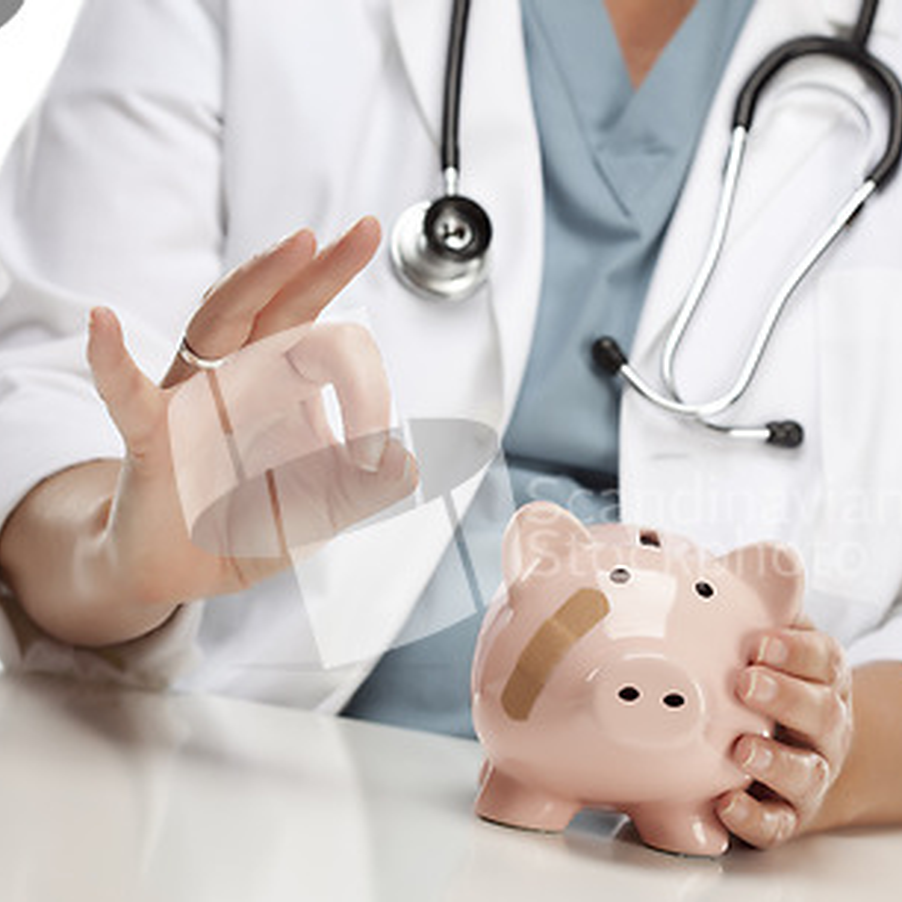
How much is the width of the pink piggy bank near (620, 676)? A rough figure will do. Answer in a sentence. The true width of the pink piggy bank near (620, 676) is 12cm.
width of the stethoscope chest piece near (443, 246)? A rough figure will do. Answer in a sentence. Side to side, the width of the stethoscope chest piece near (443, 246) is about 5cm.
